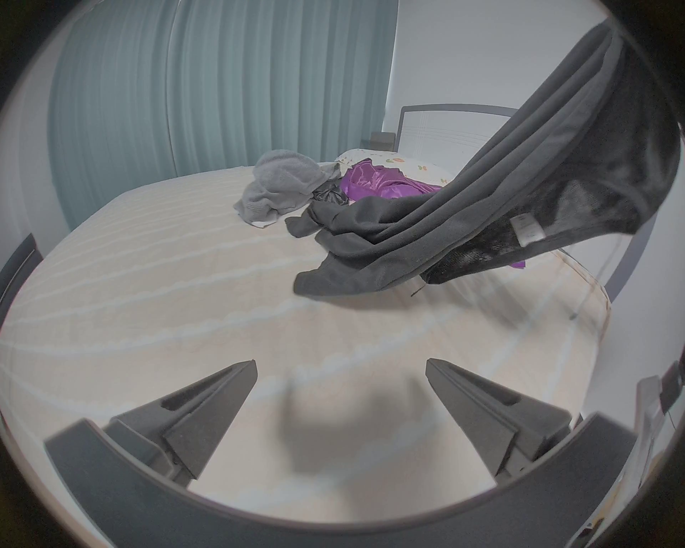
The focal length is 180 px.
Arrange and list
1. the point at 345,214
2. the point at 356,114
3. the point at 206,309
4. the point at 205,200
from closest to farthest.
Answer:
the point at 206,309
the point at 345,214
the point at 205,200
the point at 356,114

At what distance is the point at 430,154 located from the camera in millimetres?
883

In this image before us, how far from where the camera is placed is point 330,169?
18.16 inches

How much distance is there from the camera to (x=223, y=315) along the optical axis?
16.8 cm

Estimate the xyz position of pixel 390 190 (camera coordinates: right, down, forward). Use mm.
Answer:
(107, -186, 382)

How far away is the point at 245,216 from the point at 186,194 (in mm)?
448

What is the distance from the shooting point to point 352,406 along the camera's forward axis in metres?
0.118

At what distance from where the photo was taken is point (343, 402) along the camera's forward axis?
0.120 meters

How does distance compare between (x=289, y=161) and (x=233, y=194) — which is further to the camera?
(x=233, y=194)

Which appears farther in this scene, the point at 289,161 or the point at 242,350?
the point at 289,161

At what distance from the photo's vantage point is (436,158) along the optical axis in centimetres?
84.9

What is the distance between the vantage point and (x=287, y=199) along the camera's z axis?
375 millimetres

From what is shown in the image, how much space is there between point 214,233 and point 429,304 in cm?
36.5

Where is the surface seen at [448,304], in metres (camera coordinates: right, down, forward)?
(0.131, 0.038, 0.207)

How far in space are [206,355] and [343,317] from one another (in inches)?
5.30

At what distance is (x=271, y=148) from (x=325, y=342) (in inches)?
60.47

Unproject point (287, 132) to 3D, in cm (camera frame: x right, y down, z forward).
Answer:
(-40.5, -105.9, 114.4)

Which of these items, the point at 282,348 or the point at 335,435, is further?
the point at 282,348

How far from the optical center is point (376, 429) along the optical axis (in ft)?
0.347

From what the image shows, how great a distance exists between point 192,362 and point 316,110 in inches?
64.24

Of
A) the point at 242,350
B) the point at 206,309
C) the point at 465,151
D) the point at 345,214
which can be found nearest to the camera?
the point at 242,350

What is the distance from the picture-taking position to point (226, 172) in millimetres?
790

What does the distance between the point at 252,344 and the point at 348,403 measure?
3.77 inches
